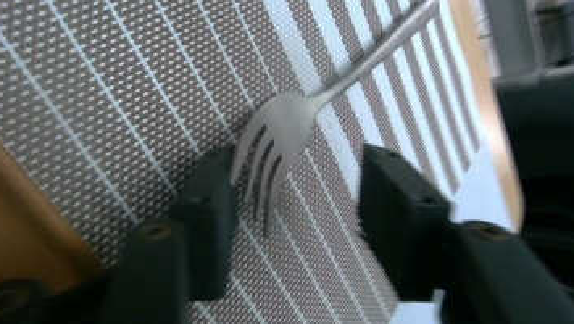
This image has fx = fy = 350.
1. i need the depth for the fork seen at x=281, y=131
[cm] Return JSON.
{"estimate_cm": 12.1}
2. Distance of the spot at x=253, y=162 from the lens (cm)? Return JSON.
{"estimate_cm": 11.4}
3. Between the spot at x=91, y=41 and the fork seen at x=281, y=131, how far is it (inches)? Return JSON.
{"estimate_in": 2.5}
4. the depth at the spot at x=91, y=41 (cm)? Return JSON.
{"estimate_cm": 8.1}
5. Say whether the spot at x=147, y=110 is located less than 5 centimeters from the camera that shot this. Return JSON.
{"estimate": false}
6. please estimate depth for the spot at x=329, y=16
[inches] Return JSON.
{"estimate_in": 5.5}
